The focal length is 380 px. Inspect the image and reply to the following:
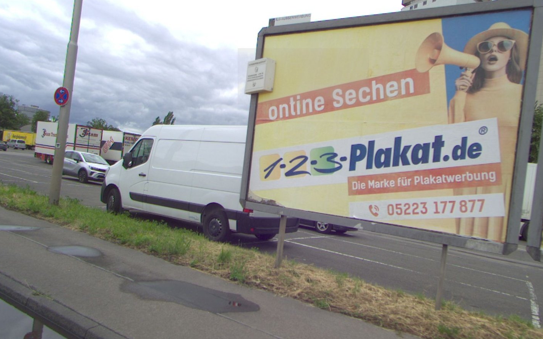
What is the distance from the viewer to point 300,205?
5.48m

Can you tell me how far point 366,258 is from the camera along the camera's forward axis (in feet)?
27.8

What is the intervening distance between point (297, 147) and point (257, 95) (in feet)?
3.56

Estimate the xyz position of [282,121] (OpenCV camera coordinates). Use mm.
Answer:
(174, -694, 5777)

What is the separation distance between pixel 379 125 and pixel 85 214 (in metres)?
6.25

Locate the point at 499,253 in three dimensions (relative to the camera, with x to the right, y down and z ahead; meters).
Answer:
(2.51, 0.89, 4.02)

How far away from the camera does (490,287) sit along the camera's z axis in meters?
7.24

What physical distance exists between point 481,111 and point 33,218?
8015mm

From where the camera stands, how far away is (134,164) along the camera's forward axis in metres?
9.65

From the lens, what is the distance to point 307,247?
898 cm

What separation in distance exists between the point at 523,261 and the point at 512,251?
1167 centimetres

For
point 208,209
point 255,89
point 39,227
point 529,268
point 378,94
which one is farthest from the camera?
point 529,268

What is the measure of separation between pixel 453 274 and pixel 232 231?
4940 mm

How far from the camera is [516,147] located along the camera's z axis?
13.4 feet

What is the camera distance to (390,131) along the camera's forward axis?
16.0 ft

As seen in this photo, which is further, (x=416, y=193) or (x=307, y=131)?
(x=307, y=131)

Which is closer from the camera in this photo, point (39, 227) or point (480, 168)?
point (480, 168)

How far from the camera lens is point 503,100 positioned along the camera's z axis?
4212 mm

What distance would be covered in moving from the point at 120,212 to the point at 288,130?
195 inches

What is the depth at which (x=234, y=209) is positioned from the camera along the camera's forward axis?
7599mm

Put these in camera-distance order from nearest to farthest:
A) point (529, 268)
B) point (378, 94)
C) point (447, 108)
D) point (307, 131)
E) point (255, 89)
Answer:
point (447, 108)
point (378, 94)
point (307, 131)
point (255, 89)
point (529, 268)

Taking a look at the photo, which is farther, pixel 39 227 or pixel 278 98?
pixel 39 227

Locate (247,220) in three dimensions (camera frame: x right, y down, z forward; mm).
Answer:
(-463, 962, 7369)
